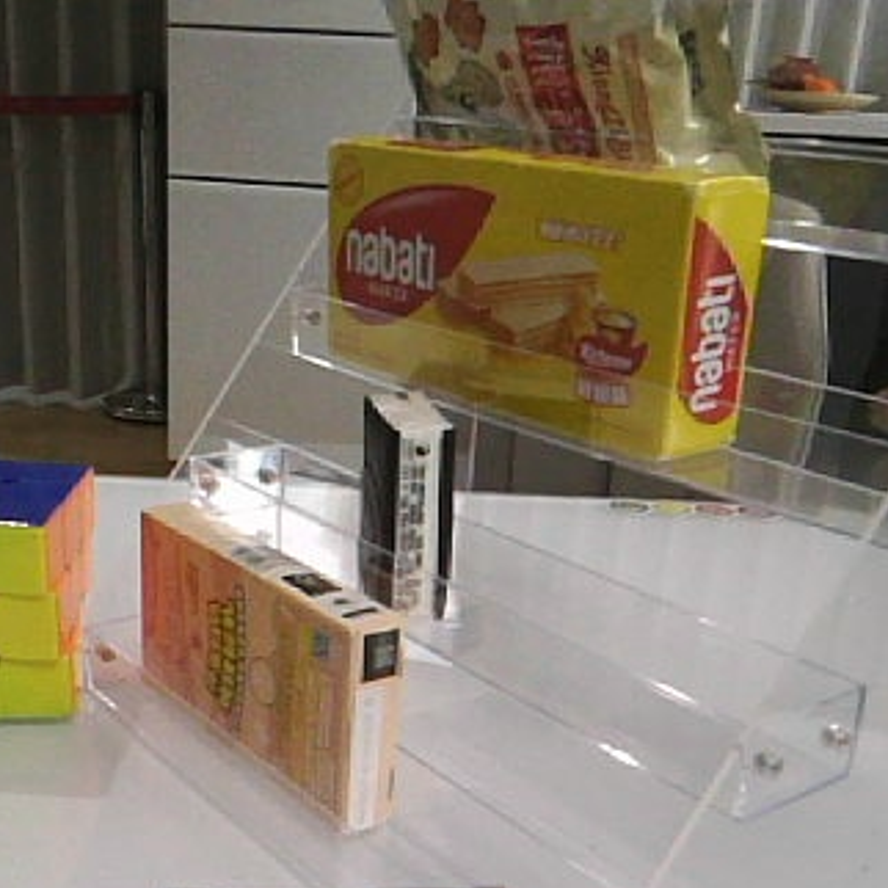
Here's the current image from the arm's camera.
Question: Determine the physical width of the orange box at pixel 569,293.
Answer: 91 millimetres

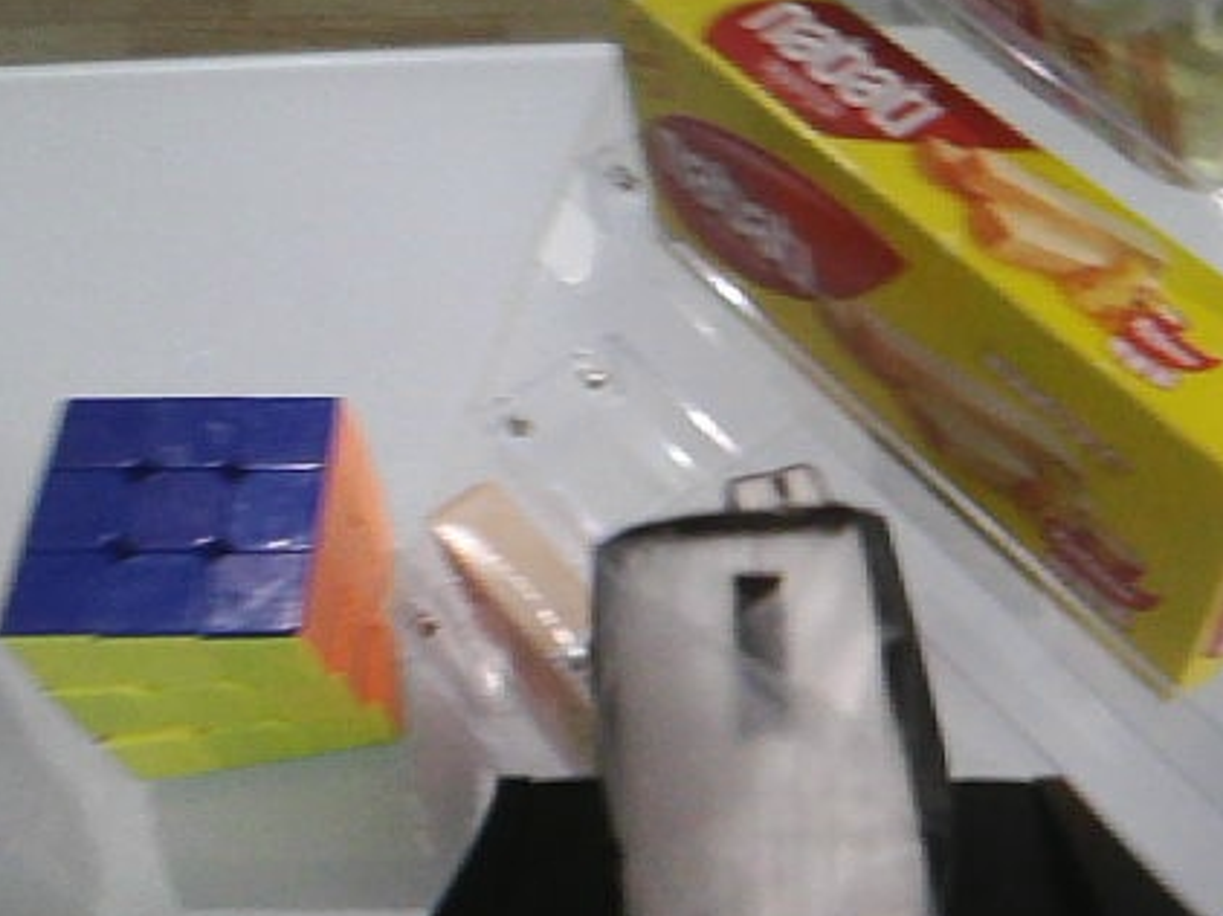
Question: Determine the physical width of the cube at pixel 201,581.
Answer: 114 millimetres

